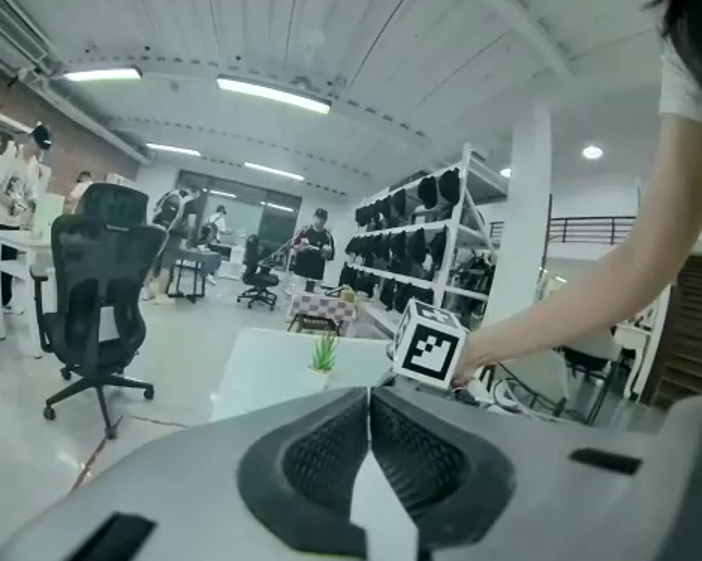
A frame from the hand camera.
From the camera's viewpoint, the farther of the point at [316, 97] and the point at [539, 207] is the point at [316, 97].
The real-world distance between the point at [359, 108] and the point at [316, 97] is approximately 2.3 feet.
A string stretched from the point at [252, 144] to the point at [415, 72] would measure 11.2 feet.
Taking depth into account, the point at [163, 313] and the point at [539, 207] are 12.7 feet apart.
From where the picture was taken, the point at [359, 108] is about 7.6 feet away.
